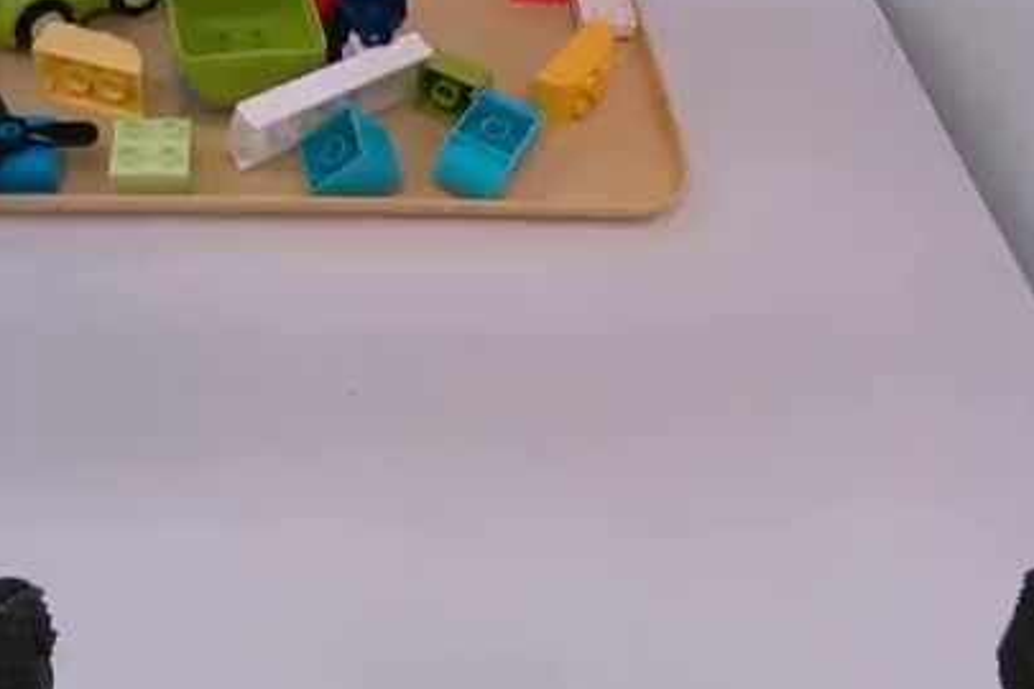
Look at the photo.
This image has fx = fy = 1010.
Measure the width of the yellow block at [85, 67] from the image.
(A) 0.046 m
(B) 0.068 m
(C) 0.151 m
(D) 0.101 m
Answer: (A) 0.046 m
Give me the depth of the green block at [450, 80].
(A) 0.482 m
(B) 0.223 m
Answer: (A) 0.482 m
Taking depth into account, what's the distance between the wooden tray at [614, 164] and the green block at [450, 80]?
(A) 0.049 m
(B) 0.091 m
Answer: (B) 0.091 m
